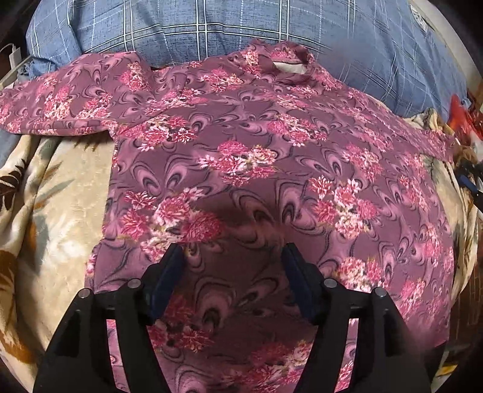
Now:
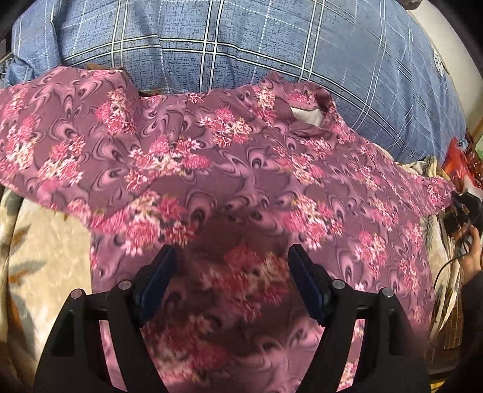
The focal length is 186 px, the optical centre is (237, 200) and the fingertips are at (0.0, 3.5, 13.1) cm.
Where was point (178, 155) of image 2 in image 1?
[184, 98]
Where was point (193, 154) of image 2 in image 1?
[195, 97]
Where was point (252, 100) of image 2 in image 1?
[240, 60]
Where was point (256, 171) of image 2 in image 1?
[245, 102]
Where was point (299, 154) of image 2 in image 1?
[285, 94]
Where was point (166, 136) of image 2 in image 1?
[174, 89]
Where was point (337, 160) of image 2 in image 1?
[323, 100]
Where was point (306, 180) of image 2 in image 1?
[289, 106]
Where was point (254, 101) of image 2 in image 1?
[242, 60]
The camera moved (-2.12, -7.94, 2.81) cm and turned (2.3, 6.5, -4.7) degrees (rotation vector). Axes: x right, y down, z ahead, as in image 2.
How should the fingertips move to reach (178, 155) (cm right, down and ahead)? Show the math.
In image 1: (184, 98)
Lens distortion: too large to triangulate
Estimated depth ~ 15.9 cm
Right of the camera ~ -5.3 cm
Down from the camera ~ -4.1 cm
Offset = (right, down, depth) - fingertips = (-5.3, -4.1, 15.9) - (0.0, 3.5, 13.1) = (-5.3, -7.6, 2.8) cm
Would closing now pinch that exact spot? no
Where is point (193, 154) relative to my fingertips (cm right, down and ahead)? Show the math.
In image 1: (195, 97)
Lens distortion: too large to triangulate
Estimated depth ~ 16.8 cm
Right of the camera ~ -4.1 cm
Down from the camera ~ -4.4 cm
Offset = (right, down, depth) - fingertips = (-4.1, -4.4, 16.8) - (0.0, 3.5, 13.1) = (-4.1, -7.9, 3.7) cm
Would closing now pinch that exact spot? no
